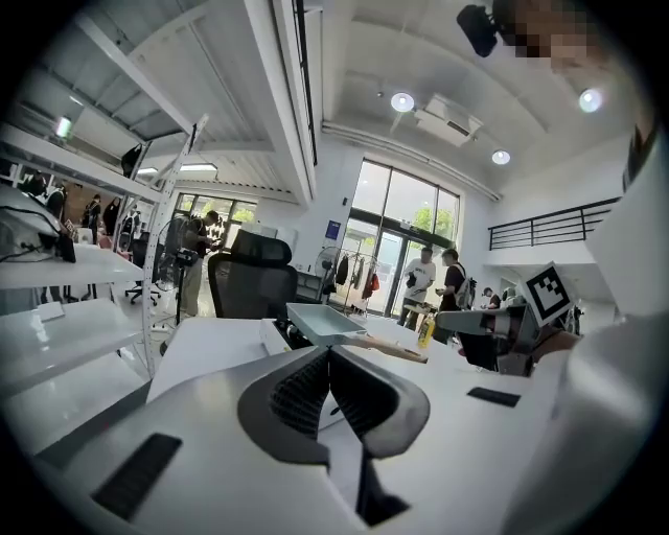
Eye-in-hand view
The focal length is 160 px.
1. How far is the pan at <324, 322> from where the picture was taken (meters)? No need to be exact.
Roughly 0.49 m.
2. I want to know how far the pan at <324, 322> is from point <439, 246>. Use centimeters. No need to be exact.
I get 472 cm.
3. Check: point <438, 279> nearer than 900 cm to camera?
Yes.
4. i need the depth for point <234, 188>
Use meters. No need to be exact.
Estimated at 3.55 m.
